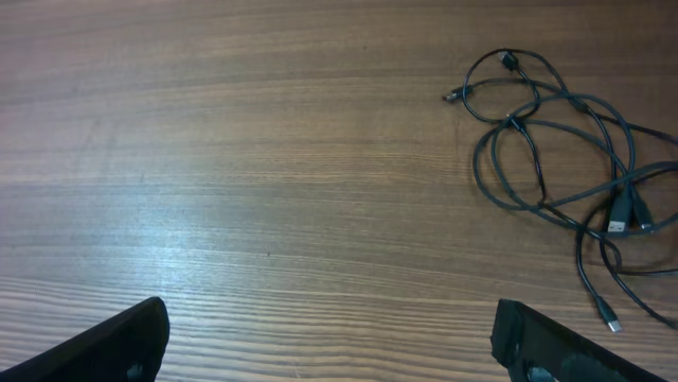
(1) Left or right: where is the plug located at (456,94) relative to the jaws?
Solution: Confirmed: right.
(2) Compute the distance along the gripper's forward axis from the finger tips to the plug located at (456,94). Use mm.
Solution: 334 mm.
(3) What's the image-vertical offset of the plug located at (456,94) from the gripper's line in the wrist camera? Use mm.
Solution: 7 mm up in the wrist view.
